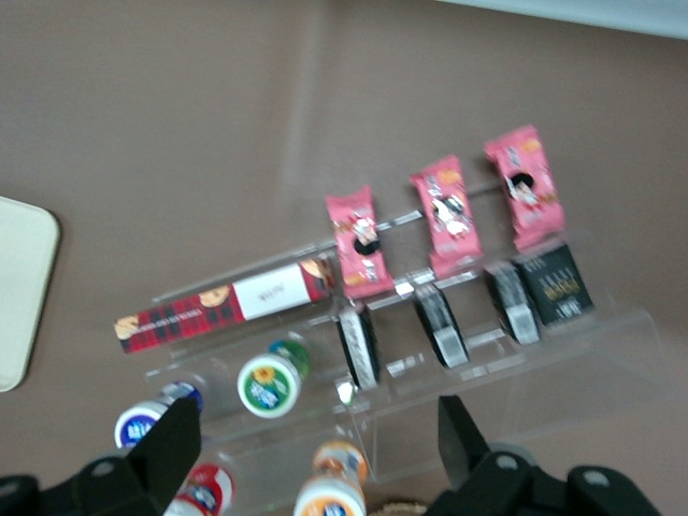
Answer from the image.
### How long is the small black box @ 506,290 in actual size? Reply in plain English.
It measures roughly 8.0 cm.

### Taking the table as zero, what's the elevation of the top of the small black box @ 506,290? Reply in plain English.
Its top is 14.4 cm up.

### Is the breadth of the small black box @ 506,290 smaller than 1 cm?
nope

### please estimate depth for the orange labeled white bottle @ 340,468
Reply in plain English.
Around 35.0 cm.

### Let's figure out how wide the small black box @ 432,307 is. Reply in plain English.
I'd say 3.0 cm.

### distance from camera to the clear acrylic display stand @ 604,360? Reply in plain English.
Estimated at 51.3 cm.

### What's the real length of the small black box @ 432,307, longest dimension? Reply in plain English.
Somewhere around 8.2 cm.

